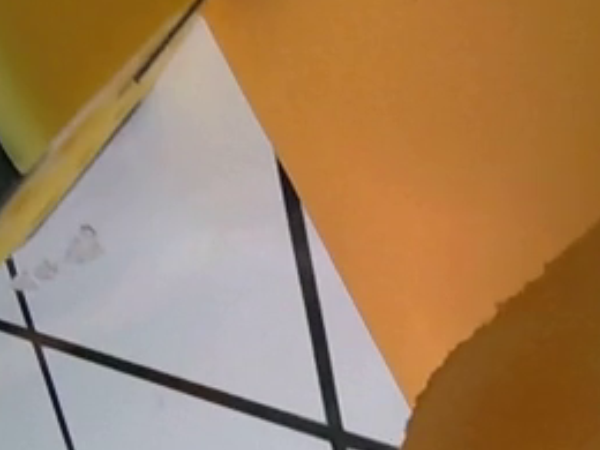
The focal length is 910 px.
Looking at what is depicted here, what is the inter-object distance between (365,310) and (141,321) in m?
0.07

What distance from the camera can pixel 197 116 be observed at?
16.2 centimetres

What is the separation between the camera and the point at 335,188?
0.469 ft

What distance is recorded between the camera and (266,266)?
0.540 feet

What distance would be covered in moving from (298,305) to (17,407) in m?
0.13

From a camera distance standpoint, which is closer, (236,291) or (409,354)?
(409,354)

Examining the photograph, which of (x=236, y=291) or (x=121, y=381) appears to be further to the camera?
(x=121, y=381)

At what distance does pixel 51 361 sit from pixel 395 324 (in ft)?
0.39

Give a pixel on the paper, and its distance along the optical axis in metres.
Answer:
(559,31), 0.107 metres

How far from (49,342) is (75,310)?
2.0 centimetres

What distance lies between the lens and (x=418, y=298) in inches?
5.50

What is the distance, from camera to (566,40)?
0.11 metres

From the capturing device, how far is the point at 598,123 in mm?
108

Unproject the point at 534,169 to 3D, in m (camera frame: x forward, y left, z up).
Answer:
(0.116, -0.030, 0.007)

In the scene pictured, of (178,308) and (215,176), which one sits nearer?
(215,176)

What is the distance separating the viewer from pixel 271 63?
0.464ft

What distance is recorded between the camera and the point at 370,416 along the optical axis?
162mm

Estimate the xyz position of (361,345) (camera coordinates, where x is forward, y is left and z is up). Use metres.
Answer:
(0.156, -0.011, -0.021)
